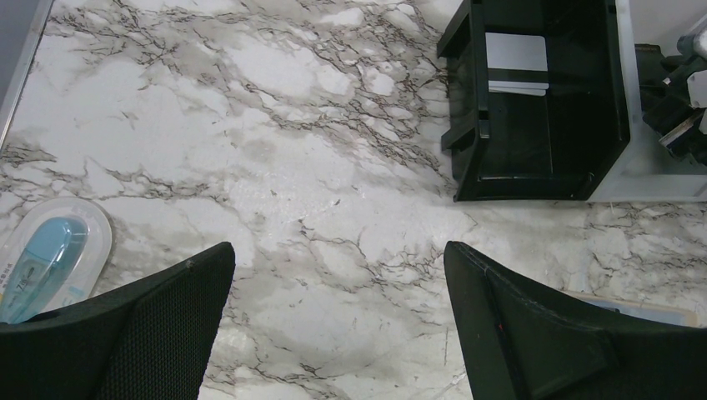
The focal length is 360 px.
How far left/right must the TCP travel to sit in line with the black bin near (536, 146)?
right: 179 mm
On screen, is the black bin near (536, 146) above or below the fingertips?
above
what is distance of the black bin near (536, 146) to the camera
about 341 mm
